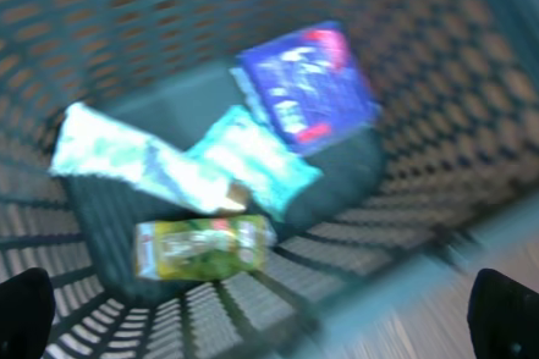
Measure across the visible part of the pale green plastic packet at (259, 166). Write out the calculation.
True span: about 12.9 cm
Edges: (211, 127), (295, 196)
Span in the image = sqrt((295 - 211)^2 + (196 - 127)^2) = 109 px
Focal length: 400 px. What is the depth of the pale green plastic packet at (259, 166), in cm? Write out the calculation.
Depth = focal length * true span / span in the image = 400 * 12.9 / 109 = 47.3 cm
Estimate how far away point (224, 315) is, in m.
0.297
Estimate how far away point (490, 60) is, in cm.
32.0
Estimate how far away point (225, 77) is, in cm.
49.4
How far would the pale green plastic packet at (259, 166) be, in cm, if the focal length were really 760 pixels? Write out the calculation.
Depth = focal length * true span / span in the image = 760 * 12.9 / 109 = 89.9 cm
